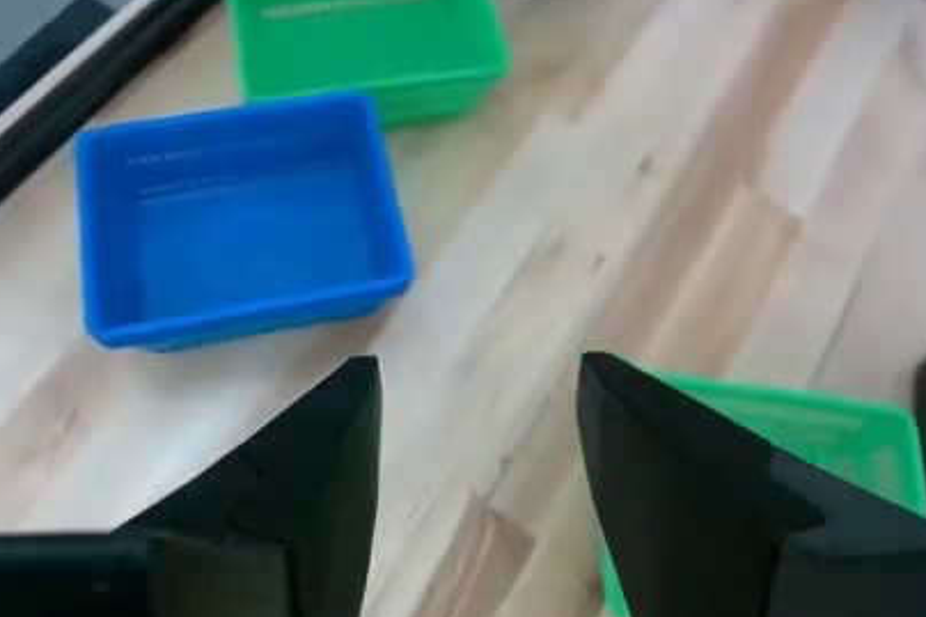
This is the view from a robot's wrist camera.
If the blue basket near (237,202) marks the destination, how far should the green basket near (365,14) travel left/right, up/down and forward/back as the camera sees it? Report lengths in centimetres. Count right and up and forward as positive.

-7.1, -13.2, -6.4

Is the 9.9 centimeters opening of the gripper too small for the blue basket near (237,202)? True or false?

True

